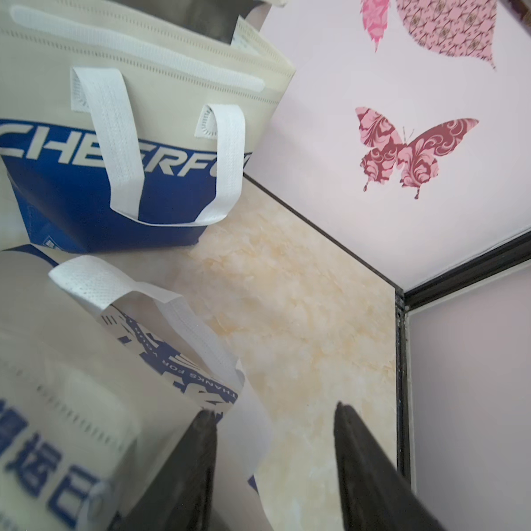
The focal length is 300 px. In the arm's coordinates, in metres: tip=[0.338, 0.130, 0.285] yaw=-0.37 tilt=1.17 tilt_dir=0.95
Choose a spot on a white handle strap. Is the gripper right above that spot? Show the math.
White handle strap: at (100, 94)
Going straight down, the gripper lands at: (130, 467)
Gap right in the picture ≈ -0.102 m
Gap up in the picture ≈ 0.173 m
Picture right, in the arm's axes = (cos(yaw), sin(yaw)) = (cos(-0.37), sin(-0.37)) = (0.932, -0.362)
Picture up, in the arm's axes = (-sin(yaw), cos(yaw)) = (0.362, 0.932)
Move = gap right × picture right + gap up × picture up = -0.102 × (0.932, -0.362) + 0.173 × (0.362, 0.932) = (-0.032, 0.198) m
Goal = tip + move = (0.338, 0.130) + (-0.032, 0.198) = (0.306, 0.328) m
Length of the move = √((-0.032)² + 0.198²) = 0.201 m
Lined up (within 0.02 m)? 0.201 ≥ 0.02, so no
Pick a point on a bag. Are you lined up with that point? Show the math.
Bag: at (130, 107)
Going straight down, the gripper lands at: (130, 467)
Gap right in the picture ≈ -0.086 m
Gap up in the picture ≈ 0.179 m
Picture right, in the arm's axes = (cos(yaw), sin(yaw)) = (cos(-0.37), sin(-0.37)) = (0.932, -0.362)
Picture up, in the arm's axes = (-sin(yaw), cos(yaw)) = (0.362, 0.932)
Move = gap right × picture right + gap up × picture up = -0.086 × (0.932, -0.362) + 0.179 × (0.362, 0.932) = (-0.015, 0.198) m
Goal = tip + move = (0.338, 0.130) + (-0.015, 0.198) = (0.323, 0.328) m
Length of the move = √((-0.015)² + 0.198²) = 0.199 m
Lined up (within 0.02 m)? 0.199 ≥ 0.02, so no
